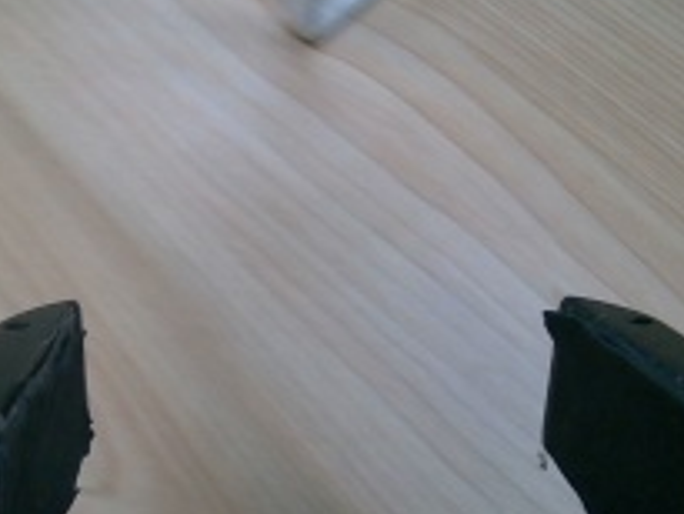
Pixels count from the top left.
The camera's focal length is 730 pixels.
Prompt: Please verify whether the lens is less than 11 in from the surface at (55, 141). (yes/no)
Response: Yes.

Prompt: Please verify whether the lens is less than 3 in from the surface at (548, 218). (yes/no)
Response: No.

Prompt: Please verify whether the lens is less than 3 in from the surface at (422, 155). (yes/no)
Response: No.

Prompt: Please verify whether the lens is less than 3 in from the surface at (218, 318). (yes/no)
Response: No.

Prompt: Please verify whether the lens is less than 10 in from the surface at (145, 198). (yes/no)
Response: Yes.

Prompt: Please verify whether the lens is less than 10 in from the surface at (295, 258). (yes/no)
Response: Yes.

